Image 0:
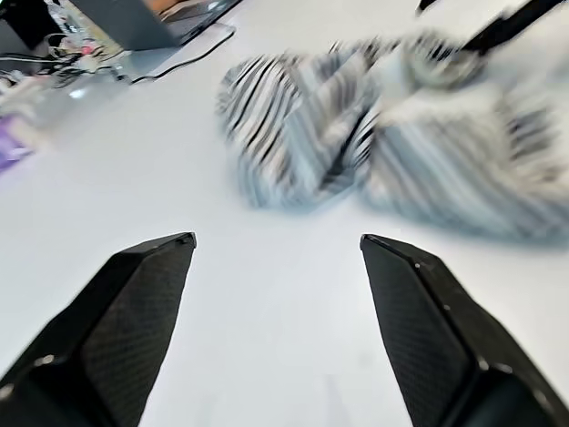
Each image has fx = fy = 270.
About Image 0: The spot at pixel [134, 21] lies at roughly 66.3 cm from the camera.
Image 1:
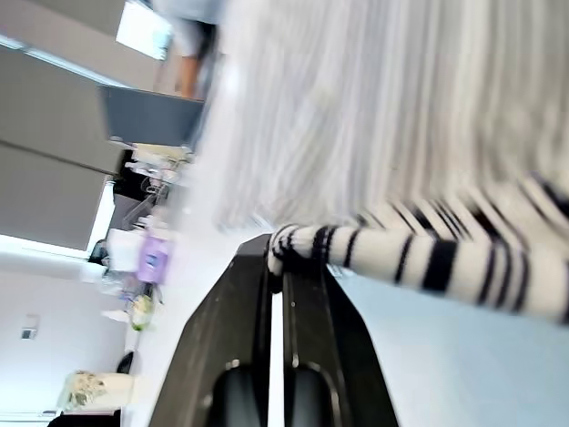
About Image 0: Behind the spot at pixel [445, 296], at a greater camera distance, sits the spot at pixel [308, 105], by 17.2 cm.
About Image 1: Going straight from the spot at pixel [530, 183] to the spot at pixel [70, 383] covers 91.5 cm.
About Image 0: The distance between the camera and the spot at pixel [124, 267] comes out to 6.6 cm.
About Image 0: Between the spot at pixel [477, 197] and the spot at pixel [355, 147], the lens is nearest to the spot at pixel [477, 197].
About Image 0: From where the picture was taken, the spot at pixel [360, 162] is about 22.3 cm away.
